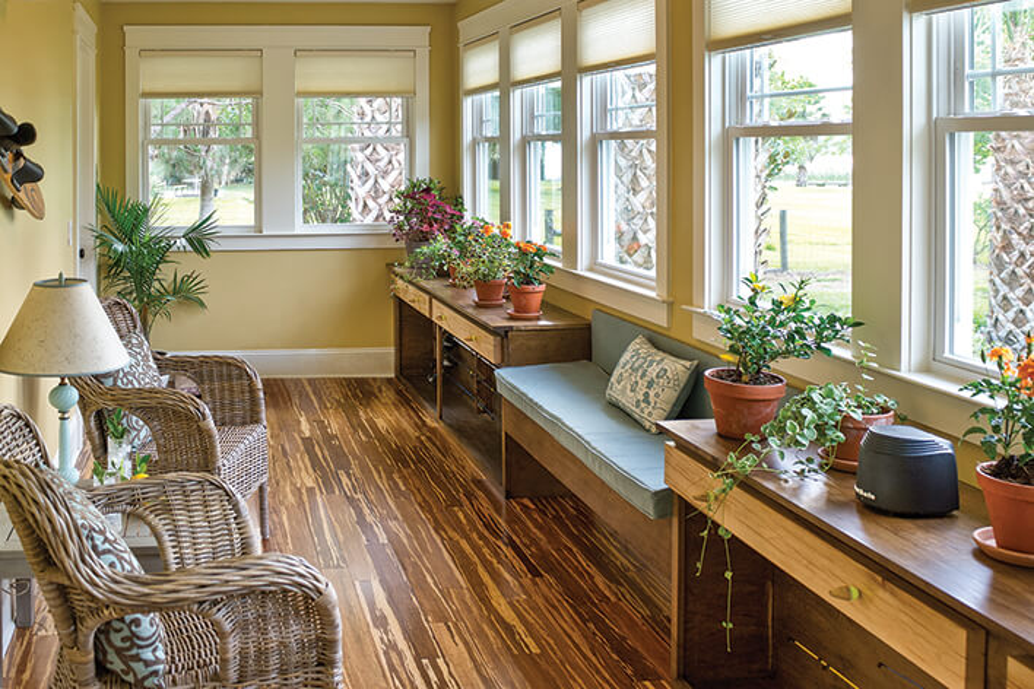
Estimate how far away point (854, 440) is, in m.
2.65
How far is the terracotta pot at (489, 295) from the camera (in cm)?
564.5
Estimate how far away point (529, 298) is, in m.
5.28
